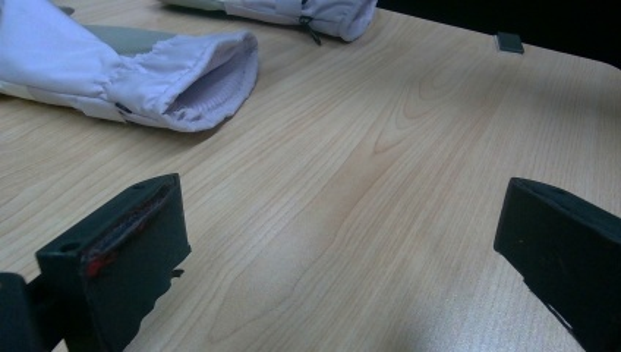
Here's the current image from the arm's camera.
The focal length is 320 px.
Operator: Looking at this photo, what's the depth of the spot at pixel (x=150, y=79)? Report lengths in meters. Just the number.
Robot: 0.176
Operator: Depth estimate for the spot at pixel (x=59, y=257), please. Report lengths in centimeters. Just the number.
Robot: 5.3
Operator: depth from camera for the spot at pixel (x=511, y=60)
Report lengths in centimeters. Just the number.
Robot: 28.9
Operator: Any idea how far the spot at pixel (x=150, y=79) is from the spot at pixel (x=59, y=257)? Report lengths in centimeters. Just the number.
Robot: 14.8
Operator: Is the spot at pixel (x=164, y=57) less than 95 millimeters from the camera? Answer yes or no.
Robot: no
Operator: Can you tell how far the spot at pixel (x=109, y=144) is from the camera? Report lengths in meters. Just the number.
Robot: 0.187
